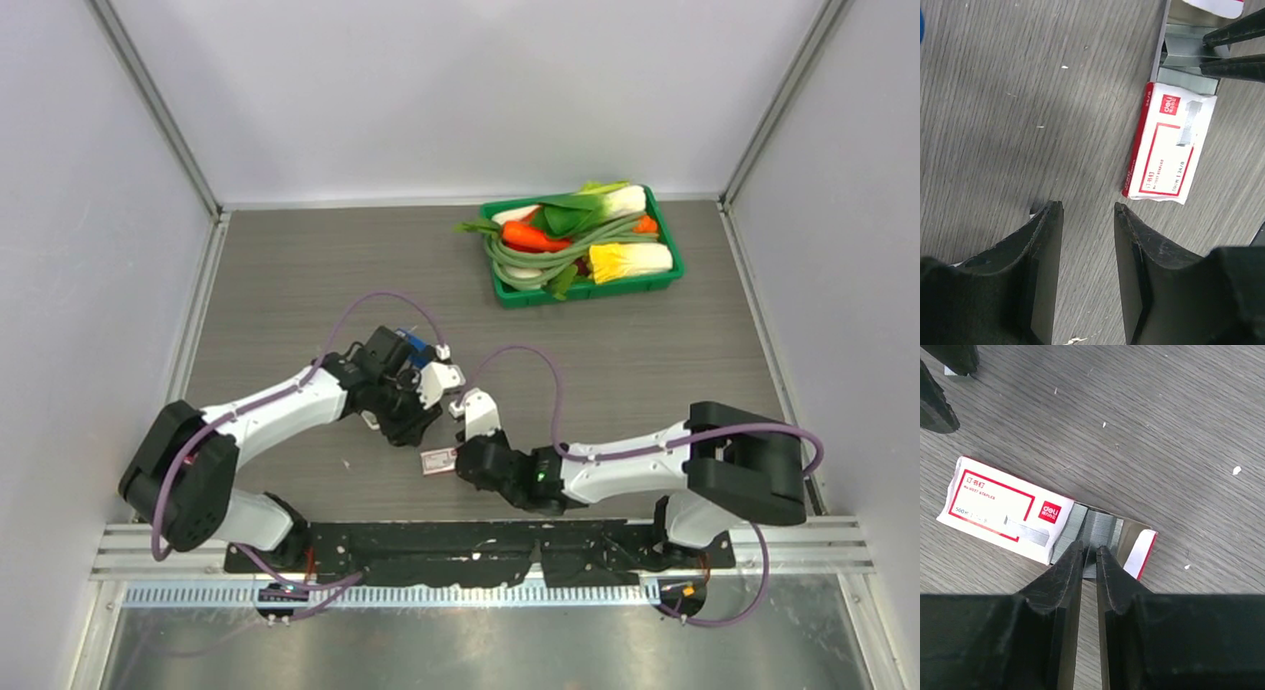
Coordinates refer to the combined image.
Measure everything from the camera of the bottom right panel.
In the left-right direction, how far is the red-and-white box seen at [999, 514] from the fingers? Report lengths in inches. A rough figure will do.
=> Around 2 inches to the left.
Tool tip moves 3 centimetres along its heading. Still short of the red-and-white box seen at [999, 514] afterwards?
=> No
